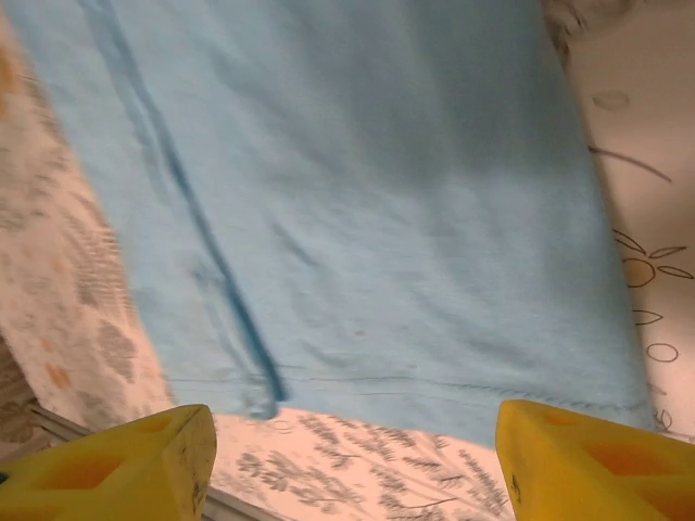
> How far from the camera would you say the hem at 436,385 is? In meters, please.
0.155 meters.
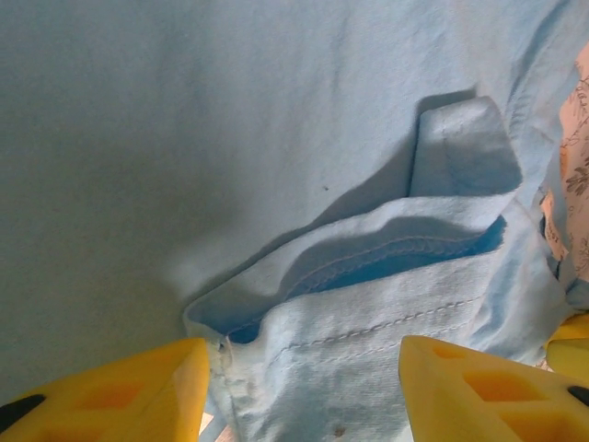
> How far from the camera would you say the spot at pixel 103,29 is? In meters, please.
0.075 meters.
